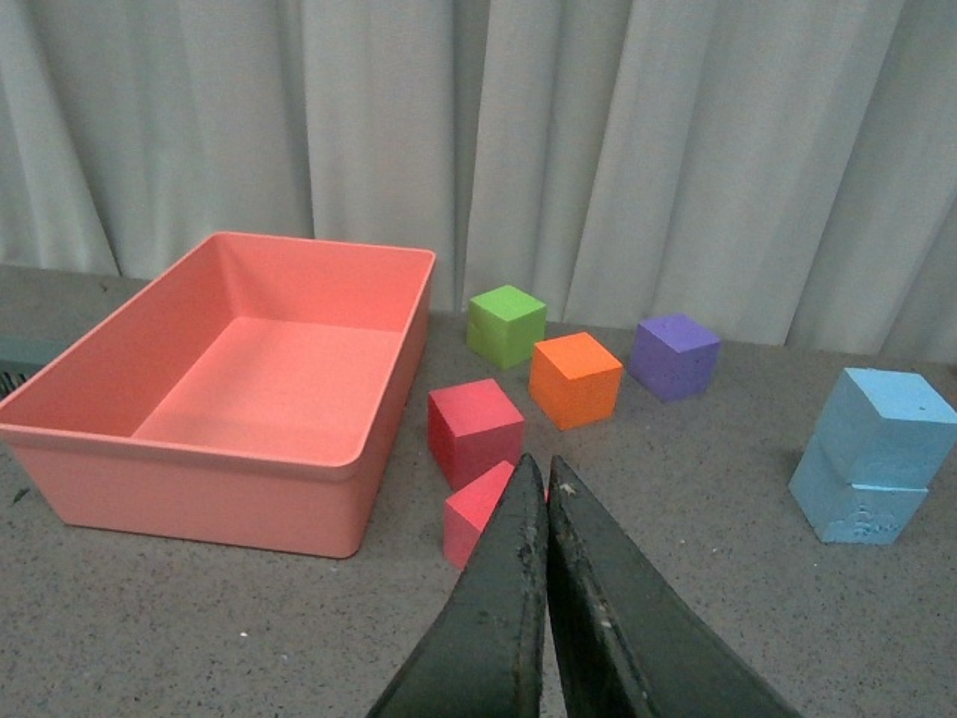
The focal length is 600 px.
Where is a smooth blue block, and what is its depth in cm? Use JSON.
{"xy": [885, 430], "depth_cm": 39.7}
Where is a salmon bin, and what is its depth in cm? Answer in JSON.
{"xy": [228, 410], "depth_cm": 54.6}
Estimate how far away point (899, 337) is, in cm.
70.2
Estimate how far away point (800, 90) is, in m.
0.547
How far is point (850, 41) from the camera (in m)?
0.517
